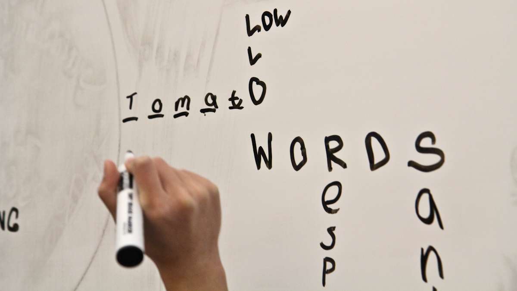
Is the handwritten word words located at (341, 162) bigger than the letter w located at (263, 152), or the other way around? Larger one: the handwritten word words.
How wide is the dry erase marker, for grasping purposes? (Unit: millimeters) A rough figure will do. I'd say 21 millimetres.
What is the depth value of the handwritten word words located at (341, 162)? (Unit: millimeters) A rough figure will do. I'd say 734 millimetres.
